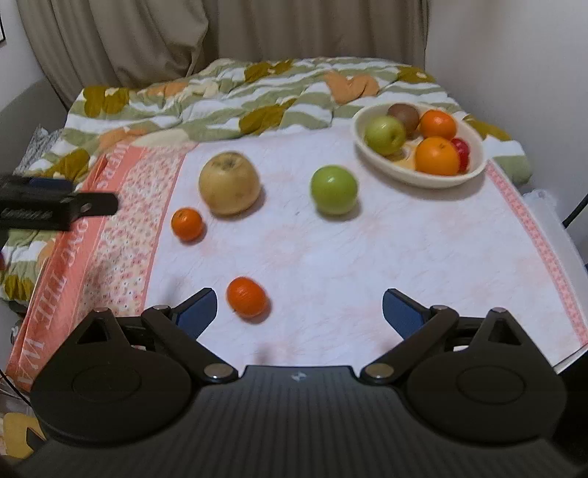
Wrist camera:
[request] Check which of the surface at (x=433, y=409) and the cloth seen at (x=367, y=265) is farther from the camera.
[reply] cloth seen at (x=367, y=265)
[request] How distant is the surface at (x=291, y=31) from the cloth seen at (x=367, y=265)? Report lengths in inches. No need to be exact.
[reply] 54
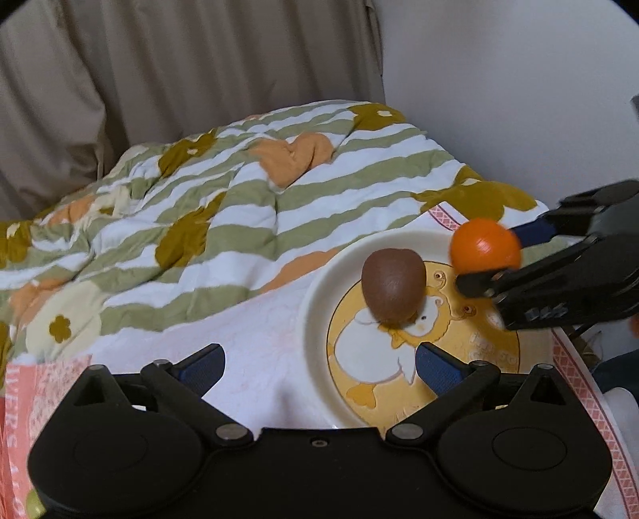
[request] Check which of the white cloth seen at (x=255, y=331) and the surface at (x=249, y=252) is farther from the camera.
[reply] surface at (x=249, y=252)
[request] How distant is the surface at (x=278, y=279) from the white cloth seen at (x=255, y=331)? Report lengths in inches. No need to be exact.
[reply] 10
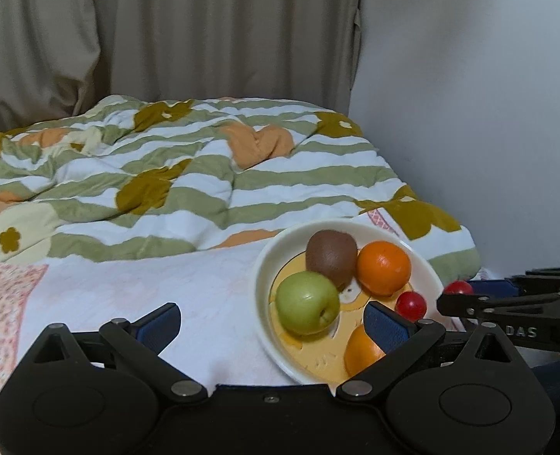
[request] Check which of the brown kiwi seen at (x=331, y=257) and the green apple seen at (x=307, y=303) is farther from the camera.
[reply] brown kiwi
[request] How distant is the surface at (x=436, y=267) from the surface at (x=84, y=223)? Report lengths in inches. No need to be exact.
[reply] 29
